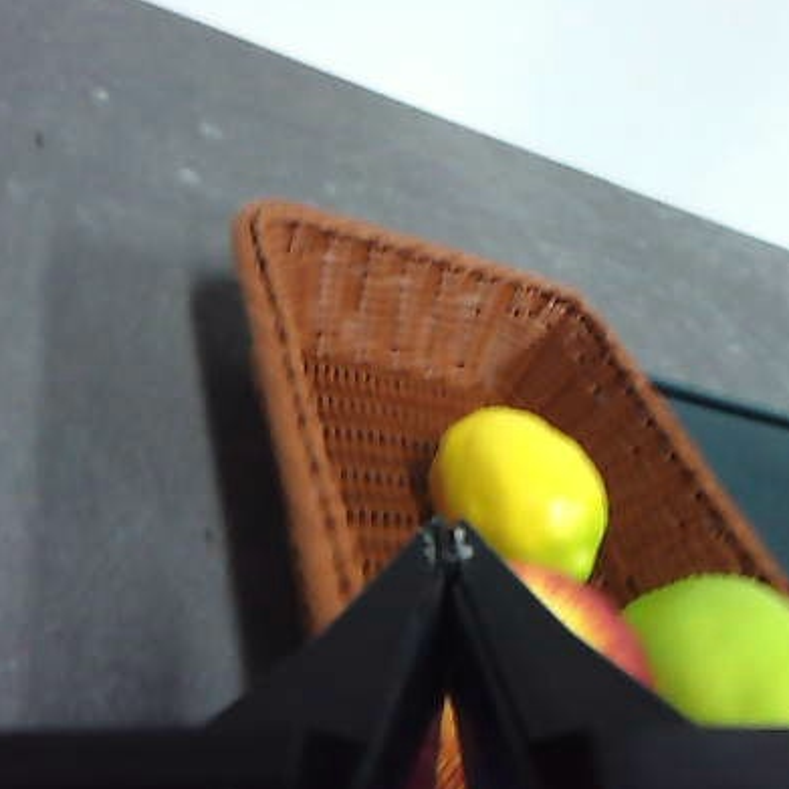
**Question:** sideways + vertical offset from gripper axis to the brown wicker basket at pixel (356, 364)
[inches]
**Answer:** Left by 1.7 in / down by 3.0 in

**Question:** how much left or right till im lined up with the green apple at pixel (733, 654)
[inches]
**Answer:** Right by 3.3 in

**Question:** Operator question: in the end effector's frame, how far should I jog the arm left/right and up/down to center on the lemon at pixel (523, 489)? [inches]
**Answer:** Right by 1.1 in / down by 3.1 in

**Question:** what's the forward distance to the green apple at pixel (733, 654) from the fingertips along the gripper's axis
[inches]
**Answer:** 4.2 in

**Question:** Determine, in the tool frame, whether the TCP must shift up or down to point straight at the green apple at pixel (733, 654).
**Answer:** Down

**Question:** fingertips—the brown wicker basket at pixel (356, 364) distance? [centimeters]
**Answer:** 29.8 cm

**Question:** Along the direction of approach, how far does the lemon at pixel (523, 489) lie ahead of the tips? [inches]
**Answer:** 6.6 in

